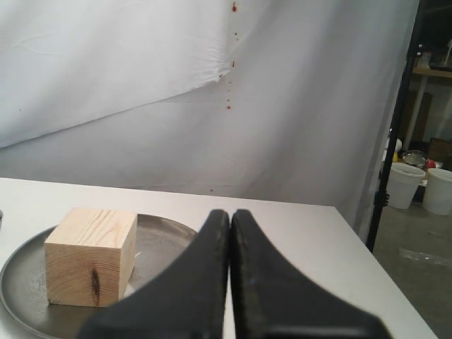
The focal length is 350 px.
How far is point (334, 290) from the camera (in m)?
0.490
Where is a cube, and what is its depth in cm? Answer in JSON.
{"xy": [90, 250], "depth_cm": 36.7}
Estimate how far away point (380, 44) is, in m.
0.964
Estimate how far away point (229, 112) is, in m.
0.975
